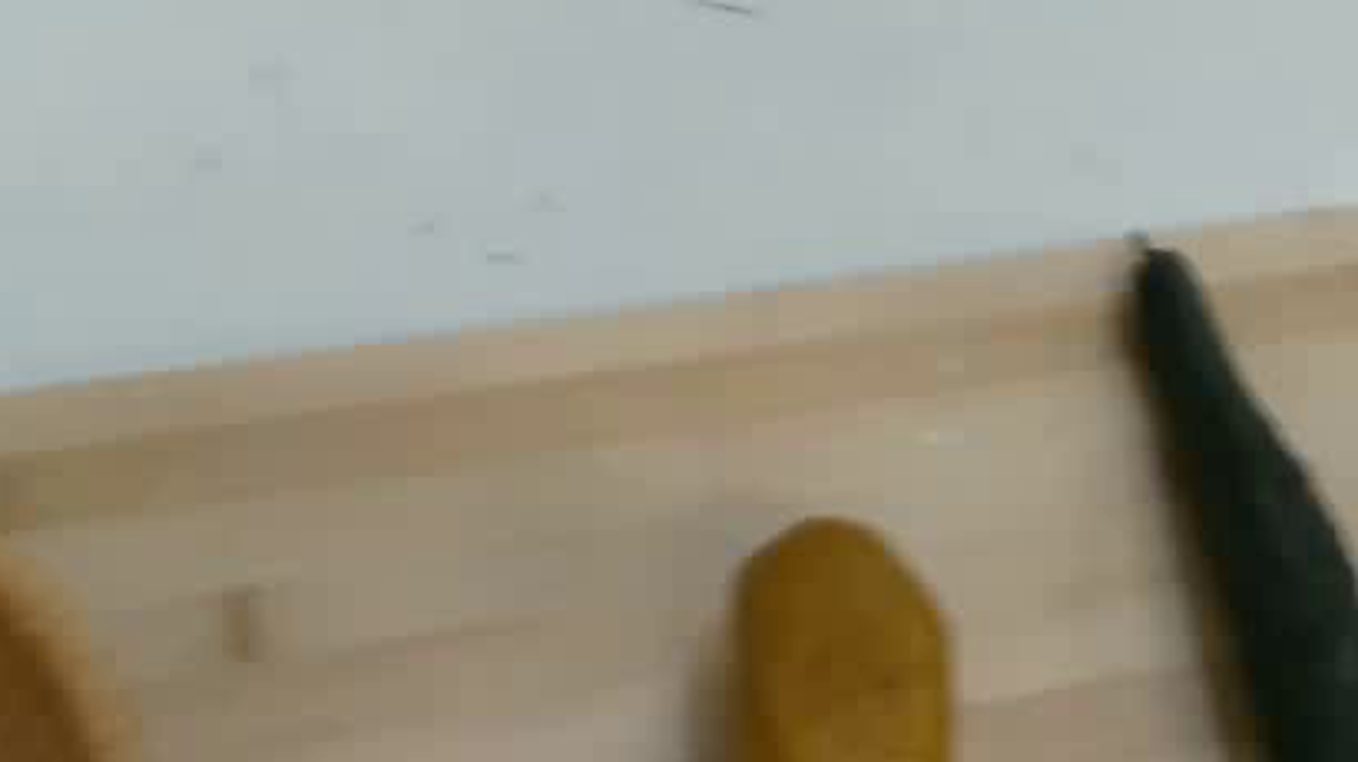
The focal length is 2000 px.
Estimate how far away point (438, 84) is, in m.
0.60
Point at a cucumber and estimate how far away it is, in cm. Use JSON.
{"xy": [1319, 700], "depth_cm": 48.7}
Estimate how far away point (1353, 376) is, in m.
0.58
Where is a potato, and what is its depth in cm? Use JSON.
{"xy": [846, 694], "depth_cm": 44.9}
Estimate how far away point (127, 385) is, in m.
0.53
